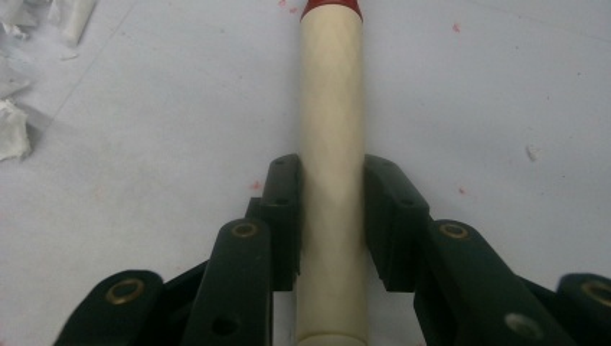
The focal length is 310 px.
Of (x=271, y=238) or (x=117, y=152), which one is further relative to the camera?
(x=117, y=152)

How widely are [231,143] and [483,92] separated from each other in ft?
0.34

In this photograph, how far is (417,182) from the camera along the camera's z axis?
0.376 feet

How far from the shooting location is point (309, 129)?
9.4cm

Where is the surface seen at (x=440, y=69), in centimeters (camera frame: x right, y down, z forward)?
(5.6, -4.2, 12.9)

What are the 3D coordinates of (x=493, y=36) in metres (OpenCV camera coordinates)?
(0.081, -0.059, 0.134)

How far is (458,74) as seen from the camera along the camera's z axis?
0.13 m

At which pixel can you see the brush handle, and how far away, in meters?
[330, 108], 0.093 meters

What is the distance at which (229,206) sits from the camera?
0.364 ft

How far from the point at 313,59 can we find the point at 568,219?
0.349ft

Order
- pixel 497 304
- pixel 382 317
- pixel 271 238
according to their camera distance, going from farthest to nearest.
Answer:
pixel 382 317 > pixel 271 238 > pixel 497 304

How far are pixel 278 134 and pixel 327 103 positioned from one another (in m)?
0.03

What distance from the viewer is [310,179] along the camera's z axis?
89 mm

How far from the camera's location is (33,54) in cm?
12.9

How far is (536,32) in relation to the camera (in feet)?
0.44

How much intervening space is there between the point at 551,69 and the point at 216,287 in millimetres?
153

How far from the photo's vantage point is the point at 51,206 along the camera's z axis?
0.11 m
